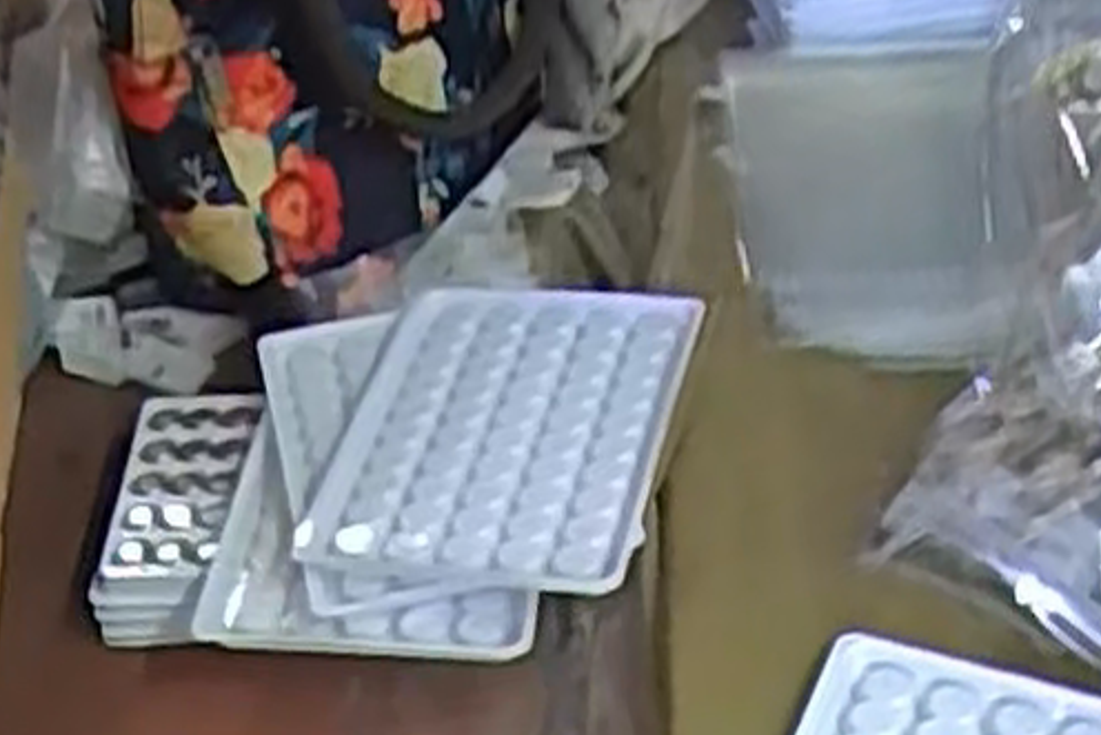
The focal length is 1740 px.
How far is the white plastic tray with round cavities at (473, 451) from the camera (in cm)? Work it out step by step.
Opposite edges: (297, 558), (703, 303)
Actual size ~ 14.1 cm
Apparent size = sqrt((703 - 297)**2 + (558 - 303)**2) = 479 px
Distance from the camera = focal length * actual size / apparent size = 1740 * 14.1 / 479 = 51.2 cm
